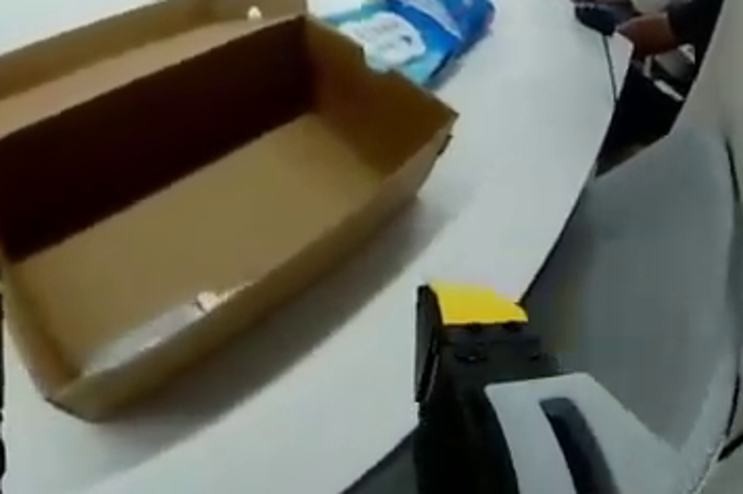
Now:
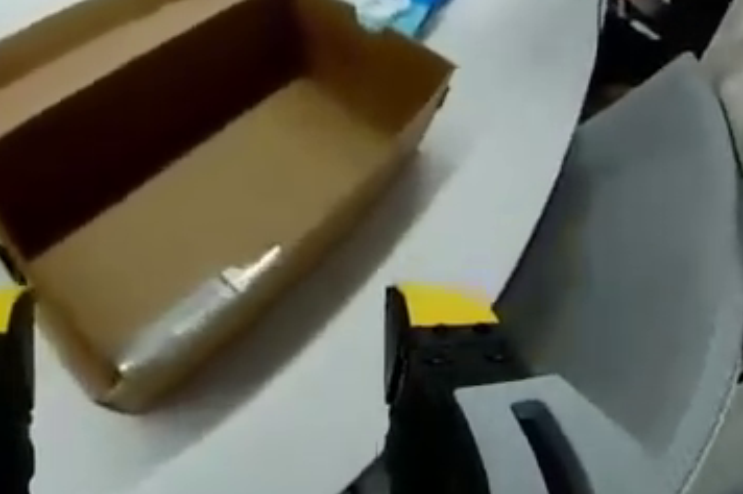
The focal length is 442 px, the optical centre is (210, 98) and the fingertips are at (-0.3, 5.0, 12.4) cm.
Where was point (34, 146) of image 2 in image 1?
[34, 152]
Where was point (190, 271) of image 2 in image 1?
[170, 290]
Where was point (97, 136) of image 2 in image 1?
[95, 149]
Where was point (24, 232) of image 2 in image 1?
[11, 233]
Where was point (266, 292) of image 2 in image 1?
[235, 319]
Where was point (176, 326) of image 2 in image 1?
[144, 341]
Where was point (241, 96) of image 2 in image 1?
[247, 126]
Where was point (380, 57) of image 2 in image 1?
[383, 98]
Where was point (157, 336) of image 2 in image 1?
[124, 349]
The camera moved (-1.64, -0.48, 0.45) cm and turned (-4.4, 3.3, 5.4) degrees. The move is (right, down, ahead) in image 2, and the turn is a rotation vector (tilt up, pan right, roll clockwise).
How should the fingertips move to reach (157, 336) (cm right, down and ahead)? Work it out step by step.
Match in image 1: (124, 349)
Lens distortion: large, but it has little effect on this depth
Without the rotation = (124, 349) rotated by (4.4, -3.3, -5.4) degrees = (123, 316)
Shift in x = 123 - 157 = -34 px
Pixels from centre = 123 - 210 = -87 px
Depth = (focal length · move right - pixels from centre · move ahead) / shift = (442 · (-1.64) - (-87) · 0.45) / (-34) = (-724.88 - (-39.15)) / (-34) = -685.73 / (-34) = 20.2 cm
Right of the camera ≈ -2.7 cm
Down from the camera ≈ 12.2 cm
From the fingertips = (right, down, depth) - fingertips = (-2.7, 12.2, 20.2) - (-0.3, 5.0, 12.4) = (-2.4, 7.2, 7.8) cm
If I closed now, would that point be between the fingertips? no
